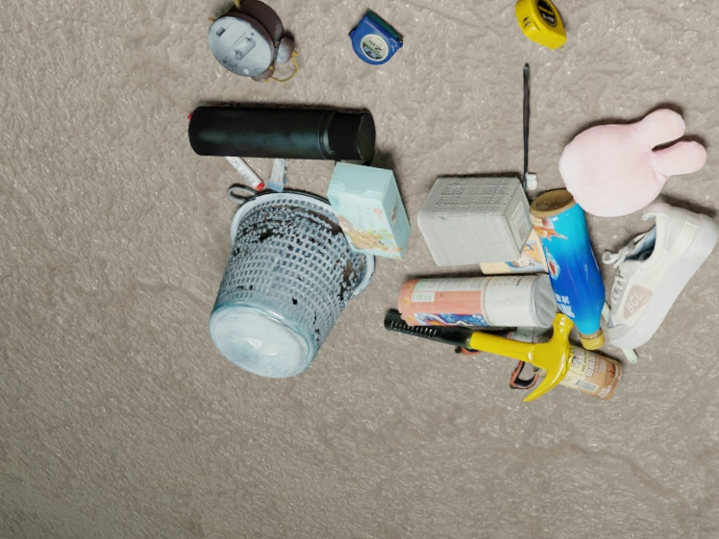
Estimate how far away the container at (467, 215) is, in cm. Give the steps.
Opposite edges: (417, 224), (531, 224)
Physical size across the line of sight ≈ 14.3 cm
Apparent size = 531 - 417 = 114 px
Focal length ≈ 880 px
Depth = focal length · physical size / apparent size = 880 · 14.3 / 114 = 110.4 cm
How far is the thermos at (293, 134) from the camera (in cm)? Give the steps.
Opposite edges: (188, 128), (375, 136)
Physical size across the line of sight ≈ 24.5 cm
Apparent size = √((375 - 188)² + (136 - 128)²) = 187 px
Depth = focal length · physical size / apparent size = 880 · 24.5 / 187 = 115.3 cm
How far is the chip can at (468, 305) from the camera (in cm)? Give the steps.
Opposite edges: (397, 301), (556, 302)
Physical size across the line of sight ≈ 21.9 cm
Apparent size = √((556 - 397)² + (302 - 301)²) = 159 px
Depth = focal length · physical size / apparent size = 880 · 21.9 / 159 = 121.2 cm
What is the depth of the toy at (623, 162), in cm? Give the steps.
Opposite edges: (573, 197), (683, 120)
Physical size across the line of sight ≈ 15.3 cm
Apparent size = √((683 - 573)² + (197 - 120)²) = 134 px
Depth = focal length · physical size / apparent size = 880 · 15.3 / 134 = 100.5 cm
